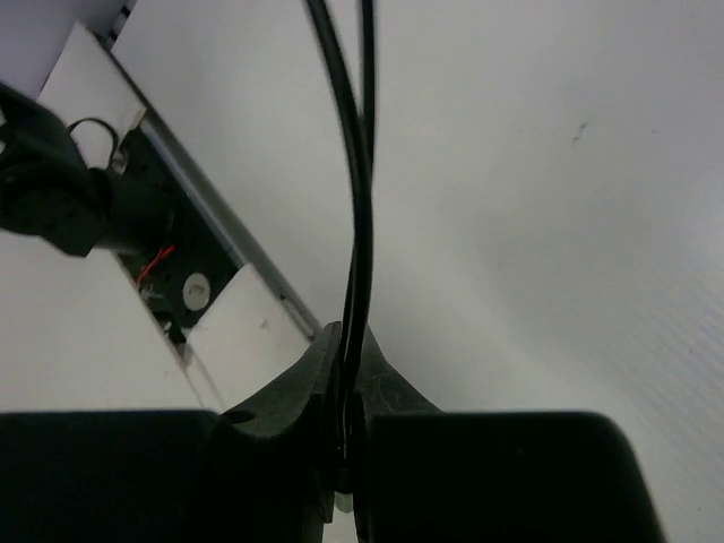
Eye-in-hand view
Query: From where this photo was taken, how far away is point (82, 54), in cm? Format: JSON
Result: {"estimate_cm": 48.3}
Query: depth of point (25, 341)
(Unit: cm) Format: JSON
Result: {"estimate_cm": 50.4}
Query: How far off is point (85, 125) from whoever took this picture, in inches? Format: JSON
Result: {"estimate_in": 18.5}
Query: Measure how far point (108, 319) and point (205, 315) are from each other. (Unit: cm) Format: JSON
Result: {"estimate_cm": 13.8}
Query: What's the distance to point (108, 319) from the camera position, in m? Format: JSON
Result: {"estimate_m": 0.423}
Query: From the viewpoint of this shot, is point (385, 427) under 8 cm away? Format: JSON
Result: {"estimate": true}
